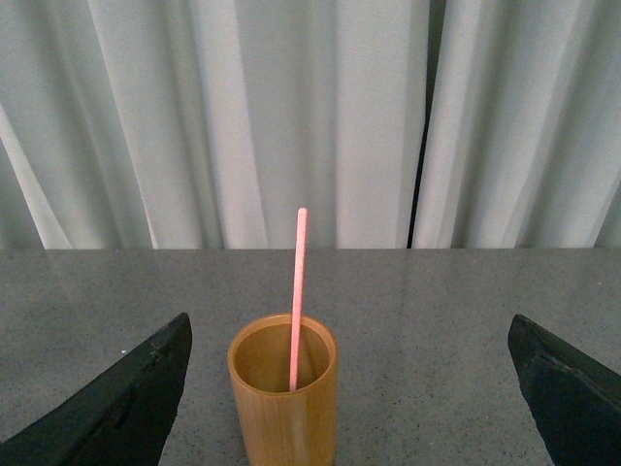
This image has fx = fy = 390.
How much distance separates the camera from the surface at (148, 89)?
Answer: 20.4 in
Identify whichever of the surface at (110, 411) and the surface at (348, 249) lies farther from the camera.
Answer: The surface at (348, 249)
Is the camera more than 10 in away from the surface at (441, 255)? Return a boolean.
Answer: True
